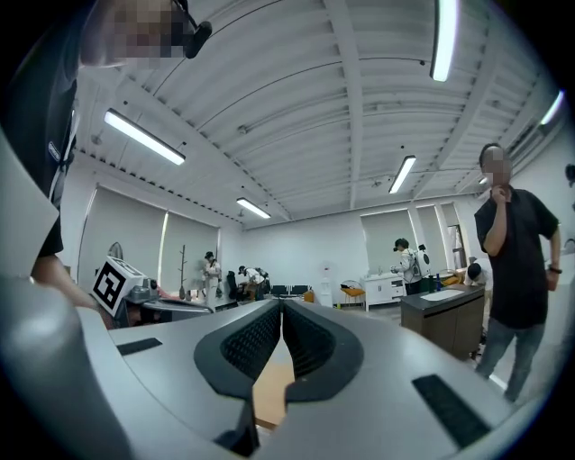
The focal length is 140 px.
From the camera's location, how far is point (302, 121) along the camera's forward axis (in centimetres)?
141.4

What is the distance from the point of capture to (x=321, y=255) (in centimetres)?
375.2

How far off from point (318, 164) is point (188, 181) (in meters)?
2.51

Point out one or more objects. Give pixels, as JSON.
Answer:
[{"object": "table", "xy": [271, 382]}]

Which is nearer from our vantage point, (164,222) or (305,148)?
(305,148)

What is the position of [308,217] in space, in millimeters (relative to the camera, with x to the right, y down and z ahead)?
(628, -375, 4003)

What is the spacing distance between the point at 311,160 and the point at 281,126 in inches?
31.43

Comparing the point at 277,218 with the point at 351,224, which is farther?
the point at 277,218

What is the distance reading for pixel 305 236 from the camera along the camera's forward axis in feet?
13.30

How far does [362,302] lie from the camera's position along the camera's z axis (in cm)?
301.7

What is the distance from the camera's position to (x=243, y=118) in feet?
4.31

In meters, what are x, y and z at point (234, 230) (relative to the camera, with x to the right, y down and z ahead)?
(-1.810, 0.028, 4.487)

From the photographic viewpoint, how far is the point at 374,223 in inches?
137.60

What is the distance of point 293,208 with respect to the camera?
3.90 metres

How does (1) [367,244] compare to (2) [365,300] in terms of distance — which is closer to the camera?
(2) [365,300]

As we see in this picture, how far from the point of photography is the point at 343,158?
2.06 metres

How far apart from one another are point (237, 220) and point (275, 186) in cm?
235.5

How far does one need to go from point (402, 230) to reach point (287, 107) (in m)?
4.02
